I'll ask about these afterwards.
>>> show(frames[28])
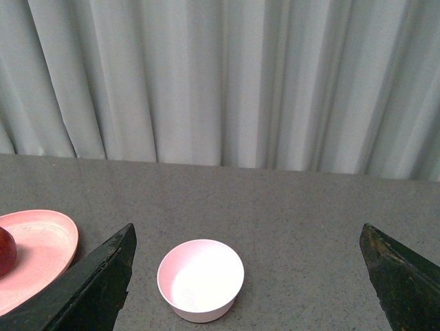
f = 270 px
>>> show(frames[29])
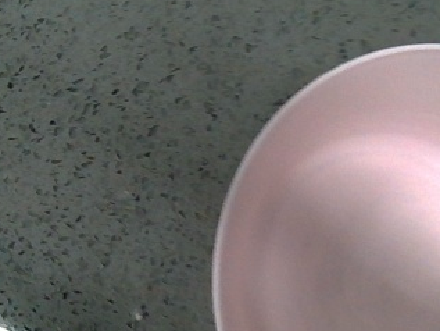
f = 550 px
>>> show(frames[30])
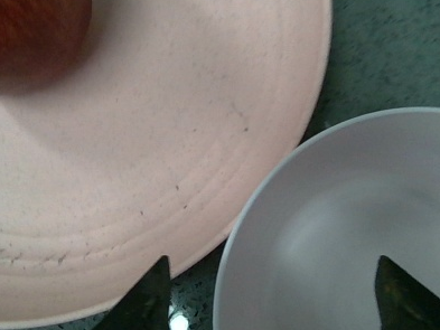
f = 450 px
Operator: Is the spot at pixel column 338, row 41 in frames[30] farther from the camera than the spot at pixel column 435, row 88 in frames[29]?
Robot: yes
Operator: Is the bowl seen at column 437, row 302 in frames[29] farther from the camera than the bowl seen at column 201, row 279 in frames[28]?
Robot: no
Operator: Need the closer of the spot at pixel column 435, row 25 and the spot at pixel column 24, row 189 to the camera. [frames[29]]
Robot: the spot at pixel column 24, row 189
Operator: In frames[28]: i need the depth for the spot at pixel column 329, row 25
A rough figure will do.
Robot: 0.55m
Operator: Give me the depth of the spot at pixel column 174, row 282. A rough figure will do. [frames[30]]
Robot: 0.17m
